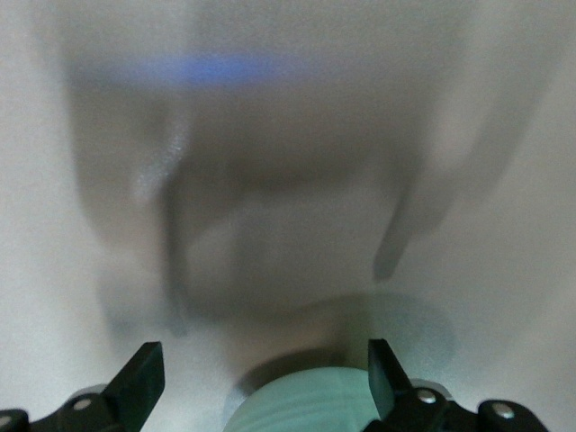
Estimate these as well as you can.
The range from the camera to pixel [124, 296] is 6.0 inches.
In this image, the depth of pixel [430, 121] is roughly 4.7 inches.
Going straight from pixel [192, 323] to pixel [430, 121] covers 5.3 inches.
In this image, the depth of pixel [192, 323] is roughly 6.5 inches.
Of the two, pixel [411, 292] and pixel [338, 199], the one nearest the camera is pixel [338, 199].
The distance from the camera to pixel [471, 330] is 7.6 inches.
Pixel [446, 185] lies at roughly 5.3 inches from the camera.
